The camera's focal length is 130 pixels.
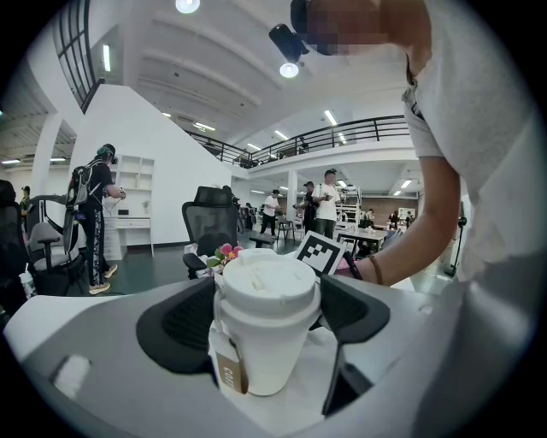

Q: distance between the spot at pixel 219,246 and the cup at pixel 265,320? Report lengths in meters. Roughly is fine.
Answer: 1.08 m
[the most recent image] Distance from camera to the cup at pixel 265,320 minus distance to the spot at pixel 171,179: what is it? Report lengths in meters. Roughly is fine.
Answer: -2.25 m
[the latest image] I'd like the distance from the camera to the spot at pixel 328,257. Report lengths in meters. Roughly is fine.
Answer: 0.16 m
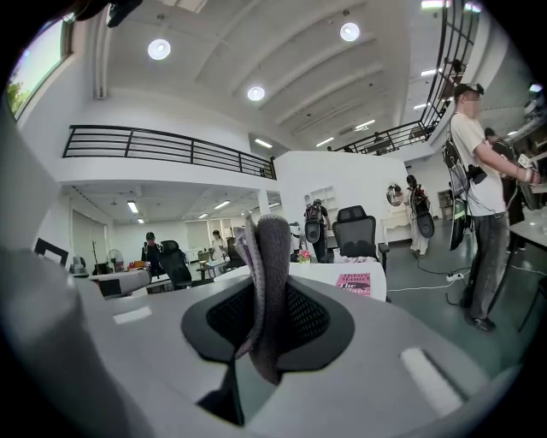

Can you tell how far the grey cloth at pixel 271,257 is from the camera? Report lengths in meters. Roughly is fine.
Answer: 0.09 m
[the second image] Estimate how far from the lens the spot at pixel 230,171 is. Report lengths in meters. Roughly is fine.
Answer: 3.43 m
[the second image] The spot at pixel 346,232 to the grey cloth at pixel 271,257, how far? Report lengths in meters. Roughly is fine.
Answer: 1.63 m
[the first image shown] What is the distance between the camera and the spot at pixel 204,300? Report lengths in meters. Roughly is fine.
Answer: 0.09 m
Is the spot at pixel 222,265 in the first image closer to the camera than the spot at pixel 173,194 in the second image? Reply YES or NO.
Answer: YES
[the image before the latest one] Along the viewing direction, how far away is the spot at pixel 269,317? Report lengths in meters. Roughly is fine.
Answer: 0.08 m
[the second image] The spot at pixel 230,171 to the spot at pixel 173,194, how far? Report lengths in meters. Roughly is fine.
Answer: 1.95 m
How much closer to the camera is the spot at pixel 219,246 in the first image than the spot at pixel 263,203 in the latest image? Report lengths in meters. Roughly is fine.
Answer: 3.11 m
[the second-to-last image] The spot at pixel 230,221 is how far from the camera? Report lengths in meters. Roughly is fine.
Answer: 1.18 m
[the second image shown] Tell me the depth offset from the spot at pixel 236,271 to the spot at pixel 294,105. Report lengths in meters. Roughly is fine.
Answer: 3.75 m
